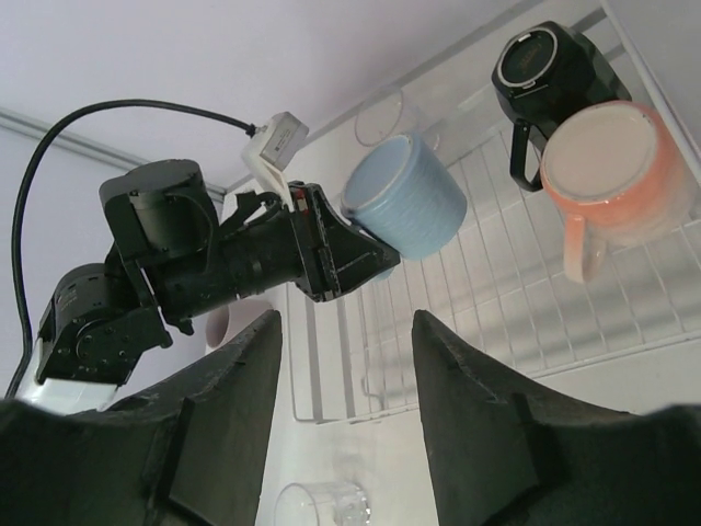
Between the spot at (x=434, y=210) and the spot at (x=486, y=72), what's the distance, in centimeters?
28.1 centimeters
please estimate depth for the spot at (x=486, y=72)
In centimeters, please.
54.6 centimeters
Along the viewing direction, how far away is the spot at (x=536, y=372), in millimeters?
412 millimeters
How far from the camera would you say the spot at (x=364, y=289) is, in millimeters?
614 millimeters
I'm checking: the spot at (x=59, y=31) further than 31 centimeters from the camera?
yes
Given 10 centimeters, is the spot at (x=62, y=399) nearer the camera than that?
no
